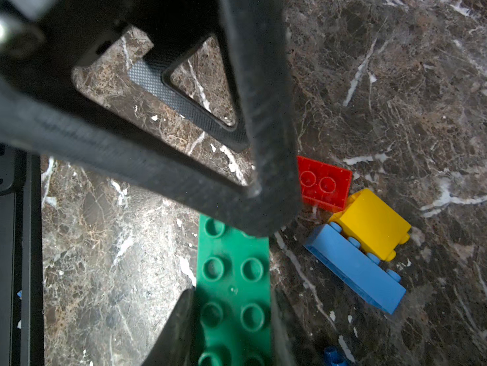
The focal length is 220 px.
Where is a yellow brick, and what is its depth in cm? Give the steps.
Position in the image: (369, 221)
Endpoints: (359, 241), (388, 206)
Apparent span = √((388 - 359)² + (241 - 206)²) = 45 px
Physical span ≈ 3.3 cm
Distance = focal length · physical span / apparent span = 220 · 3.3 / 45 = 16.1 cm
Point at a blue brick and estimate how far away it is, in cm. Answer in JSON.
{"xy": [375, 284], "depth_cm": 15.2}
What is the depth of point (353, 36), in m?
0.240
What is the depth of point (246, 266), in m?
0.092
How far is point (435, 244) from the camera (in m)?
0.183
